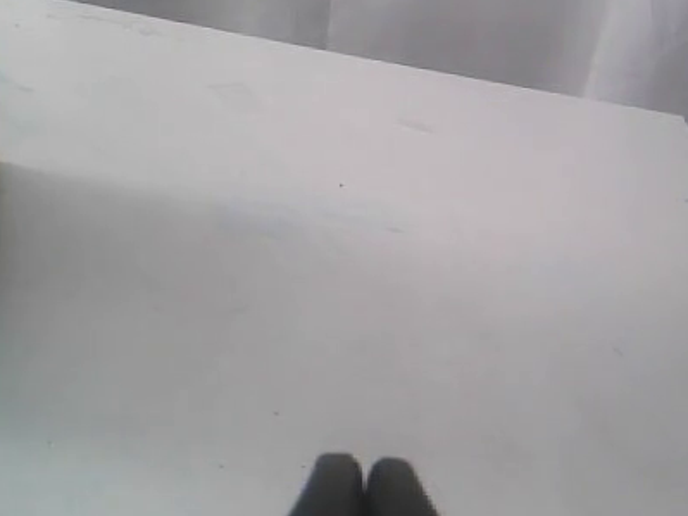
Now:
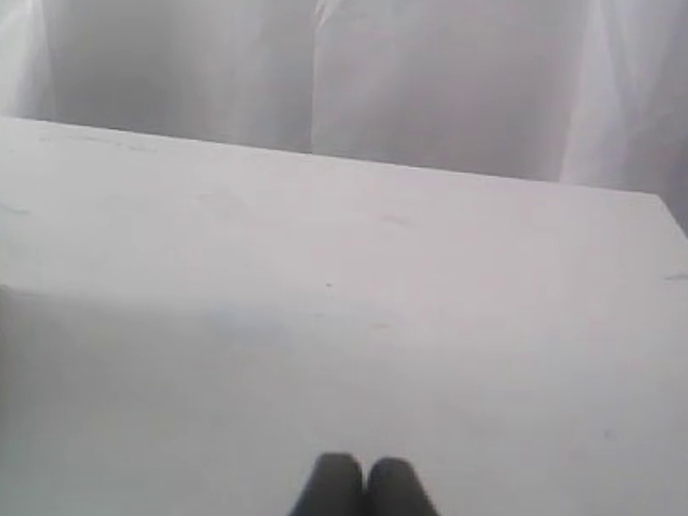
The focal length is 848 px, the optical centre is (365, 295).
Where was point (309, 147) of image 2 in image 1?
[326, 43]
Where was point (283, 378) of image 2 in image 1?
[293, 275]
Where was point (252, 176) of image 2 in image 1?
[267, 69]
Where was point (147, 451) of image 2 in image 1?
[153, 337]
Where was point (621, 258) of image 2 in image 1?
[642, 178]
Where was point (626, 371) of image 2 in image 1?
[640, 291]
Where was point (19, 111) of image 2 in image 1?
out of view
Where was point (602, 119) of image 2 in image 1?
[633, 34]
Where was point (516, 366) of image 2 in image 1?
[529, 279]
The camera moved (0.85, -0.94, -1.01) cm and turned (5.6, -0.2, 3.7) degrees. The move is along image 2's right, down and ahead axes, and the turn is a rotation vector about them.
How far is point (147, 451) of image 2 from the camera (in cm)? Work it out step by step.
Match in image 1: (153, 337)
Lens distortion: small
Corrected for the turn = (153, 337) rotated by (-5.6, 0.2, -3.7) degrees = (160, 434)
Shift in y = 434 - 451 = -17 px
Pixels from centre = 434 - 295 = 139 px
Depth = (focal length * move down - pixels from centre * move ahead) / shift = (848 * (-0.94) - 139 * (-1.01)) / (-17) = (-797.12 - (-140.39)) / (-17) = -656.73 / (-17) = 38.6 cm
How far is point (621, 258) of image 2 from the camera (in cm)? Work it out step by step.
Match in image 1: (642, 178)
Lens distortion: small
Corrected for the turn = (642, 178) rotated by (-5.6, 0.2, -3.7) degrees = (637, 244)
Shift in x = 637 - 621 = 16 px
Pixels from centre = 637 - 365 = 272 px
Depth = (focal length * move right - pixels from centre * move ahead) / shift = (848 * 0.85 - 272 * (-1.01)) / 16 = (720.8 - (-274.72)) / 16 = 995.52 / 16 = 62.2 cm
